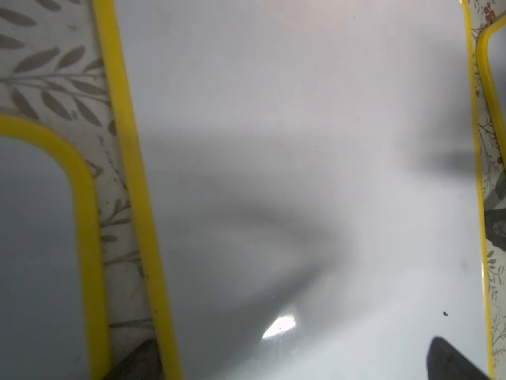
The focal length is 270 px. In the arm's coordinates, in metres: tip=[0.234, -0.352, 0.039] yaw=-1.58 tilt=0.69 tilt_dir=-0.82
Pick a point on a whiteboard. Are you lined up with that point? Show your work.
Whiteboard: at (303, 168)
Going straight down, the gripper lands at: (262, 323)
Gap right in the picture ≈ 0.019 m
Gap up in the picture ≈ 0.064 m
Picture right, in the arm's axes = (cos(yaw), sin(yaw)) = (cos(-1.58), sin(-1.58)) = (-0.009, -1.000)
Picture up, in the arm's axes = (-sin(yaw), cos(yaw)) = (1.000, -0.009)
Move = gap right × picture right + gap up × picture up = 0.019 × (-0.009, -1.000) + 0.064 × (1.000, -0.009) = (0.064, -0.020) m
Goal = tip + move = (0.234, -0.352) + (0.064, -0.020) = (0.298, -0.372) m
Distance to move = √(0.064² + (-0.020)²) = 0.067 m
Lined up (within 0.02 m)? 0.067 ≥ 0.02, so no
